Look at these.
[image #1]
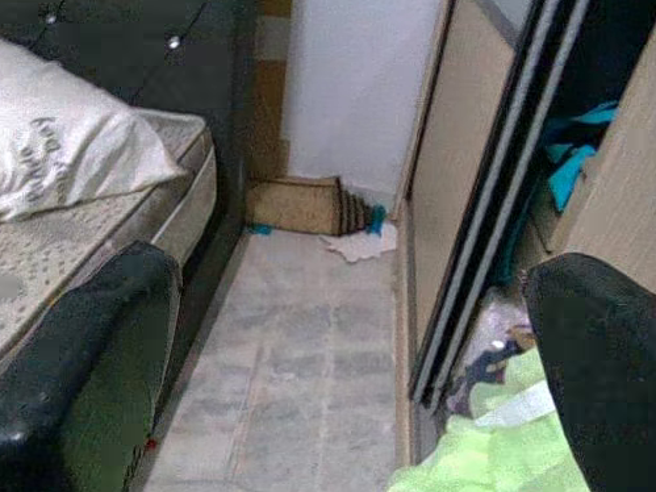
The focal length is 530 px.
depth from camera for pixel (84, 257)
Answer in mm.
716 mm
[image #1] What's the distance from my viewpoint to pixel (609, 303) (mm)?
80 mm
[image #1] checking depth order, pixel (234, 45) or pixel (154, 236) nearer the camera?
Pixel (154, 236)
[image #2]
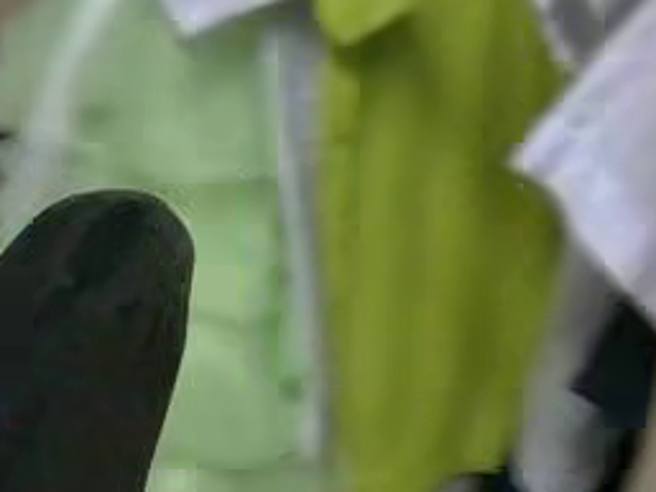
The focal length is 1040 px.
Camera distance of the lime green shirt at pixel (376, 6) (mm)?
438 mm
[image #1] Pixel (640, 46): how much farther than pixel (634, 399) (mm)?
615 mm
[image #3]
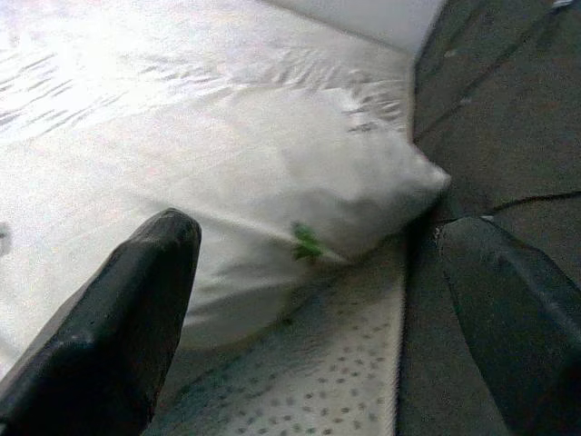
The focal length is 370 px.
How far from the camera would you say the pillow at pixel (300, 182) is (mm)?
397 mm
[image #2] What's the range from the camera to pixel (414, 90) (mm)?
487 mm
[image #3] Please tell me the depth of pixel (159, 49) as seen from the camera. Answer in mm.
845 mm
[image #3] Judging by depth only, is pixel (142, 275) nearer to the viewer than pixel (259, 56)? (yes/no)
Yes
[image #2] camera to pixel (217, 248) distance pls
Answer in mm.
571 mm
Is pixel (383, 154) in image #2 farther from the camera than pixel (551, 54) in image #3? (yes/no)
Yes
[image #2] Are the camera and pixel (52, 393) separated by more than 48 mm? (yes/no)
Yes
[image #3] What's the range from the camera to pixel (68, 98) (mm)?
645 mm
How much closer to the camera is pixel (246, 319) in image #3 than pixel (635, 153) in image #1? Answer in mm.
341 mm
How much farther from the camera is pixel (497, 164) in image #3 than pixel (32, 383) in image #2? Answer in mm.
336 mm
